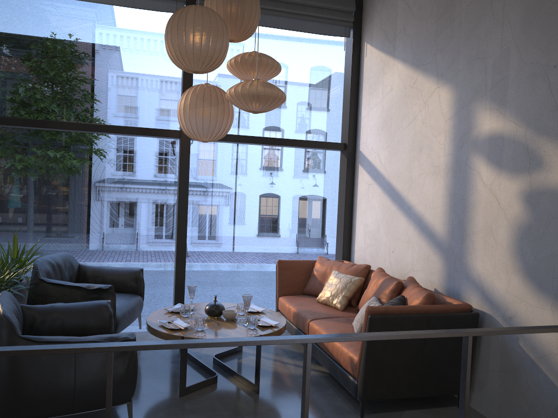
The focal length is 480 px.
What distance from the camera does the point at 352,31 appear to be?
17.5 feet

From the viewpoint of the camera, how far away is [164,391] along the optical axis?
11.2 ft

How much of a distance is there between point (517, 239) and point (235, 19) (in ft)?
8.53

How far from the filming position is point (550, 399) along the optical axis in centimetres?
274

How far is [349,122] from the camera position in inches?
210

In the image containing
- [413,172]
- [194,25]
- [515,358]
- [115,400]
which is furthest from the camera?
[413,172]

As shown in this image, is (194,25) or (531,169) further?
(194,25)

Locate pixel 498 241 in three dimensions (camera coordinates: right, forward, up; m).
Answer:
(1.45, 3.18, -0.21)

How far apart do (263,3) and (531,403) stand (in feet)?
14.0

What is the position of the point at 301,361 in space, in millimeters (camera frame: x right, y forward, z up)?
(195, 4160, -1316)

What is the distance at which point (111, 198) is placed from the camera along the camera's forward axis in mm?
4891

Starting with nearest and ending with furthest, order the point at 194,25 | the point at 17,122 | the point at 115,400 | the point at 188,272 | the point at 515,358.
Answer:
1. the point at 115,400
2. the point at 515,358
3. the point at 194,25
4. the point at 17,122
5. the point at 188,272

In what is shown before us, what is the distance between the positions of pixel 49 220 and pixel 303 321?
105 inches

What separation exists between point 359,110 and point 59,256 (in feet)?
11.1

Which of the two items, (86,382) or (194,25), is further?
(194,25)

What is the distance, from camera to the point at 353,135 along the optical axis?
5.36 meters

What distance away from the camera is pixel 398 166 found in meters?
4.46

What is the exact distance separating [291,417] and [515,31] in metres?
2.87

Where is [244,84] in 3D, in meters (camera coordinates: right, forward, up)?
(-0.25, 3.57, 0.92)

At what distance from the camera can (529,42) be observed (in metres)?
2.98

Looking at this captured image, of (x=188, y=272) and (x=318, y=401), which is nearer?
(x=318, y=401)

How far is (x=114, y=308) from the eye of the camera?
3.82 meters

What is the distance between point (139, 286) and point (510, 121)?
3.43 m
